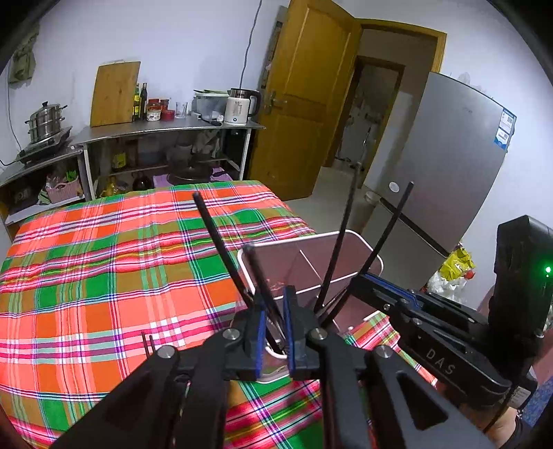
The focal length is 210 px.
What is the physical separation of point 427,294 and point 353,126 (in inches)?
147.60

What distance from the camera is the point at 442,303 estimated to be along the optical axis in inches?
5.28

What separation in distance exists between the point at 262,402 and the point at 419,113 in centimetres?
116.1

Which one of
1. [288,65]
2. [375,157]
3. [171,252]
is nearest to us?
[171,252]

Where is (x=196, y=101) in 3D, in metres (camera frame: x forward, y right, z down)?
(1.189, -0.536, -0.948)

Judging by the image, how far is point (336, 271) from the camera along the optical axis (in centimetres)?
26.1

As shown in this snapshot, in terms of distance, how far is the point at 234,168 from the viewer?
1.452 meters

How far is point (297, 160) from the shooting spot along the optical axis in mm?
1760

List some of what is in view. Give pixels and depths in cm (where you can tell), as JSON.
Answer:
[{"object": "pink divided holder", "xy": [345, 238]}, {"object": "plaid tablecloth", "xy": [103, 276], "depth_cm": 24.7}, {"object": "metal shelf", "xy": [155, 129], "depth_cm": 88.4}]

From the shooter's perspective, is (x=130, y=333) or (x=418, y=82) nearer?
(x=130, y=333)

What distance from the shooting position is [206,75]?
1147mm

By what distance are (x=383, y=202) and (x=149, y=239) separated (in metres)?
1.058

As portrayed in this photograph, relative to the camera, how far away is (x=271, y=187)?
1.785m

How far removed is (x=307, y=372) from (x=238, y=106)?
1307 mm

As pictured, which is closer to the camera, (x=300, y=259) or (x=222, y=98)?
(x=300, y=259)

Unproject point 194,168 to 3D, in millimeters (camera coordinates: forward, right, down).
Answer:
(1256, -507, -444)

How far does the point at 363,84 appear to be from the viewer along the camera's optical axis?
2.557 m

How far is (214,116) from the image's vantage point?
1.190 m
